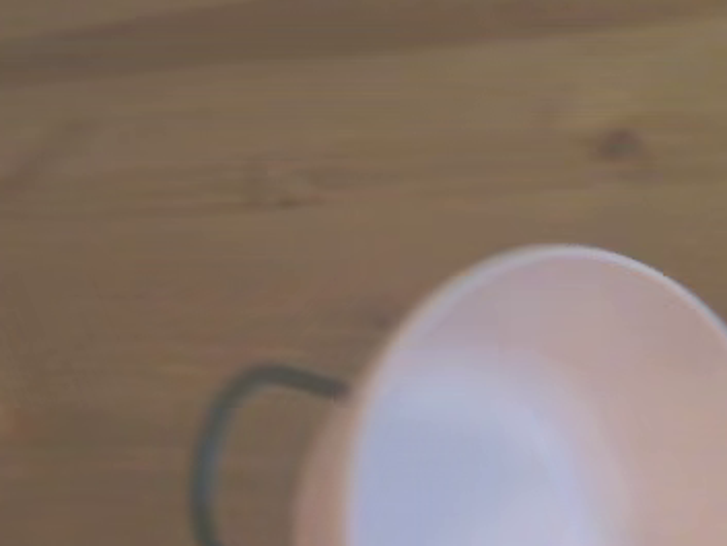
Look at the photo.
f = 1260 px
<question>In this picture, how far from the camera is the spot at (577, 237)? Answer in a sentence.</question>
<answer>In camera coordinates, the spot at (577, 237) has a depth of 38.1 centimetres.</answer>
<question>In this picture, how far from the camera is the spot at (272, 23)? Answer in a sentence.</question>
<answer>In camera coordinates, the spot at (272, 23) has a depth of 47.9 centimetres.</answer>
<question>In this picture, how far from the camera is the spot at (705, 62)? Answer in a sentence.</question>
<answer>In camera coordinates, the spot at (705, 62) has a depth of 38.1 centimetres.</answer>
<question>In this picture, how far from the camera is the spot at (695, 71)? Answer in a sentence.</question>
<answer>In camera coordinates, the spot at (695, 71) has a depth of 38.1 centimetres.</answer>
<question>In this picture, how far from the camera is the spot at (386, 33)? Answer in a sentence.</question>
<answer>In camera coordinates, the spot at (386, 33) has a depth of 44.8 centimetres.</answer>
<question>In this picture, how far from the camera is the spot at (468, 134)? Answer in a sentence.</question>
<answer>In camera coordinates, the spot at (468, 134) has a depth of 41.4 centimetres.</answer>
